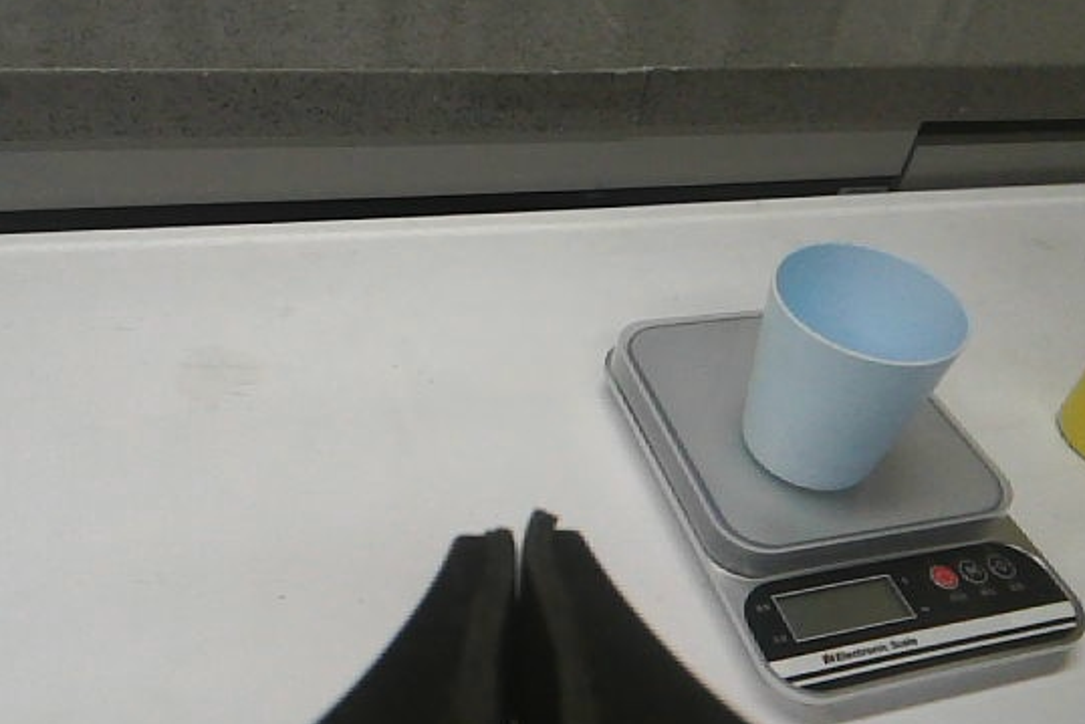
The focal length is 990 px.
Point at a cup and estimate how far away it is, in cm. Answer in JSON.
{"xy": [862, 331], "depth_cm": 42.0}
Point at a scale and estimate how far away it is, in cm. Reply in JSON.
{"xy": [898, 589], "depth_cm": 40.0}
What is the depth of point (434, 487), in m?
0.443
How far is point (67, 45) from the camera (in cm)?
51.6
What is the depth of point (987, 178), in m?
0.727
